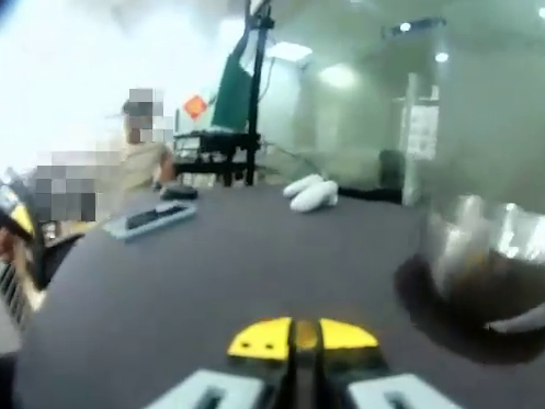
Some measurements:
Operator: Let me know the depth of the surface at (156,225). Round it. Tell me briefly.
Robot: 13 inches.
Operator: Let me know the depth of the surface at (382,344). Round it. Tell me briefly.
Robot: 5 inches.
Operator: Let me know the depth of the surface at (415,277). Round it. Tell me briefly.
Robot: 8 inches.
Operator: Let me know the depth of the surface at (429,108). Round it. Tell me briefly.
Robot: 18 inches.
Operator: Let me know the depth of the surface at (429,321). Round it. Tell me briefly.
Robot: 5 inches.
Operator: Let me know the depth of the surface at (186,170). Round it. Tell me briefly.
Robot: 65 inches.
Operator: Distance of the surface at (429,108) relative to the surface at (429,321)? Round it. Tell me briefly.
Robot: It's about 22 inches.
